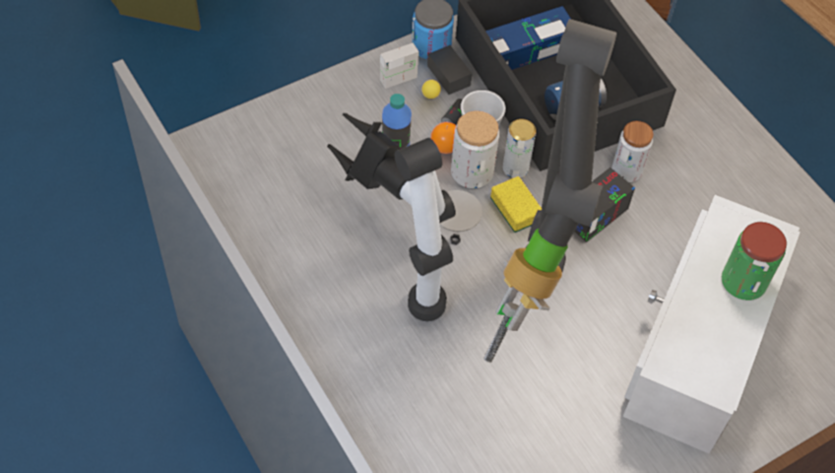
What distance separates the sponge located at (515, 203) from the camera in metres?
2.41
Pixel (556, 401) or the box located at (530, 37), farther from camera?
box located at (530, 37)
What distance is the battery located at (453, 112) from the camera at in metres?
2.54
in the picture how much farther away pixel (781, 133) is than pixel (92, 420)
I need it in metres.
0.58
